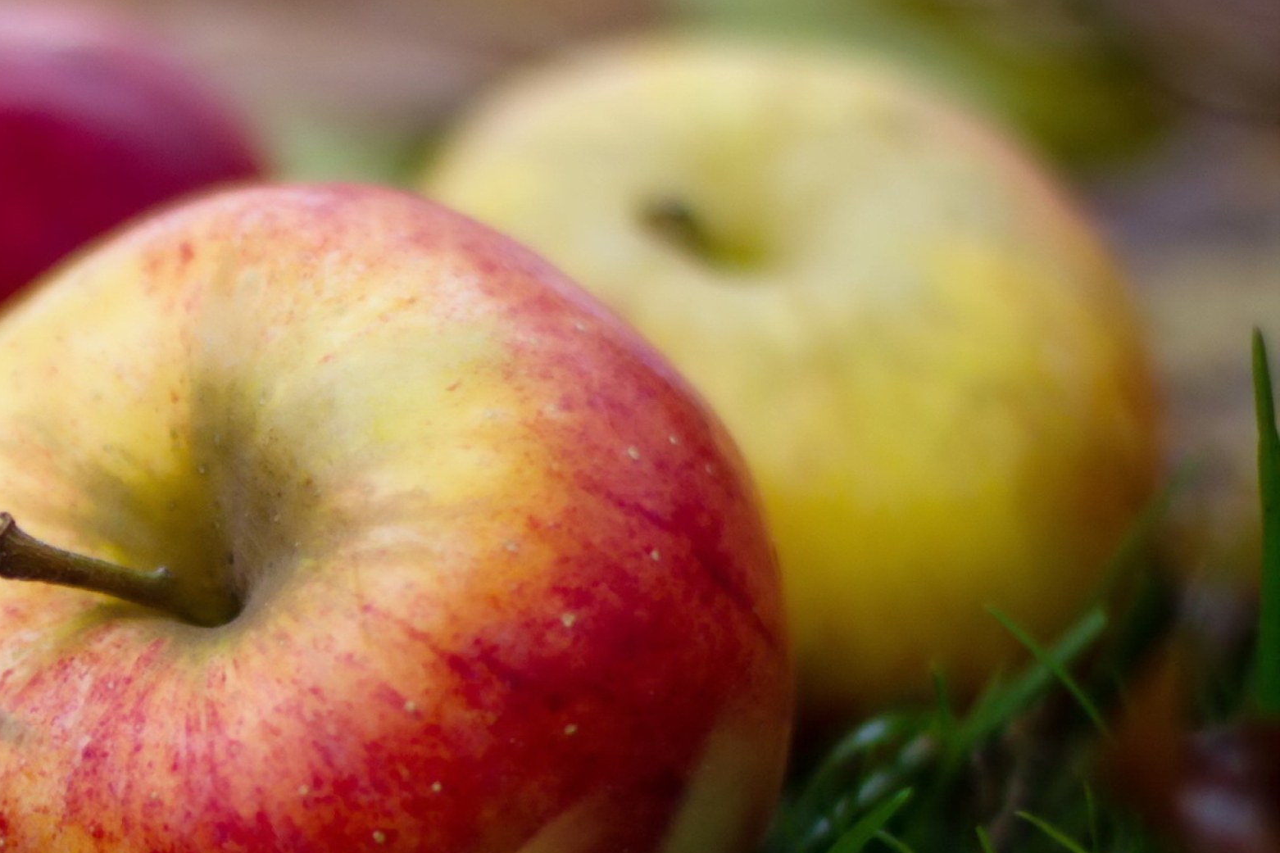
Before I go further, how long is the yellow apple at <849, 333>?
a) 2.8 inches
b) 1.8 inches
a) 2.8 inches
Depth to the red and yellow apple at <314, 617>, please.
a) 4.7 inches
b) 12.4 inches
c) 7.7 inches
c) 7.7 inches
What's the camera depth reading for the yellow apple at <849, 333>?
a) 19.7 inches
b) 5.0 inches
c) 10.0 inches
c) 10.0 inches
